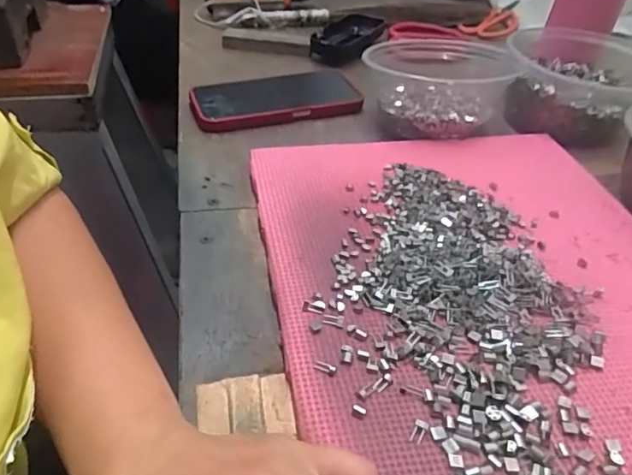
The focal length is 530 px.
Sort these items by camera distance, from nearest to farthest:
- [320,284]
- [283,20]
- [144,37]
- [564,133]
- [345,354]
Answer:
[345,354] < [320,284] < [564,133] < [283,20] < [144,37]

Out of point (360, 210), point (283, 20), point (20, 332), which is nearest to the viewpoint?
point (20, 332)

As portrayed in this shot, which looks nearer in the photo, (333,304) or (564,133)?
(333,304)

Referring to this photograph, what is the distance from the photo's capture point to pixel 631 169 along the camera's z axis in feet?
1.46

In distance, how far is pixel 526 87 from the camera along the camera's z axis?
514 millimetres

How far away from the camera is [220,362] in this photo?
0.30 metres

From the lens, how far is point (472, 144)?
1.597ft

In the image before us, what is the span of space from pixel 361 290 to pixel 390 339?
1.52 inches

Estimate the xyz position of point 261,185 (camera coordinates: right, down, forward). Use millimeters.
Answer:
(-45, -41, 419)

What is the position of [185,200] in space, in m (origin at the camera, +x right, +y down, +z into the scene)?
(-0.105, -0.029, 0.412)

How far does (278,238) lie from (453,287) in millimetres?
119

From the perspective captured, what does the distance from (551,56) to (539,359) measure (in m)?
0.40

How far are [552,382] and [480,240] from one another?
106 millimetres

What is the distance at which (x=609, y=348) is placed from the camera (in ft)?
1.06

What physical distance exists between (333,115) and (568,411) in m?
0.34

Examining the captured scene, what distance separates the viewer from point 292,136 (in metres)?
0.51

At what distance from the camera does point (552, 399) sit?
290 millimetres

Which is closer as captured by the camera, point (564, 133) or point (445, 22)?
point (564, 133)

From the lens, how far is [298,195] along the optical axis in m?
0.41

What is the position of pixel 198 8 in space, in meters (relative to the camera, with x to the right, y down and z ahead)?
(-0.168, -0.324, 0.738)

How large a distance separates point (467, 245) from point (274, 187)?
14.7 centimetres

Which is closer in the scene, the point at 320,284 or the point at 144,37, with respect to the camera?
the point at 320,284

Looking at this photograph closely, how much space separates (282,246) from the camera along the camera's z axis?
0.36 metres
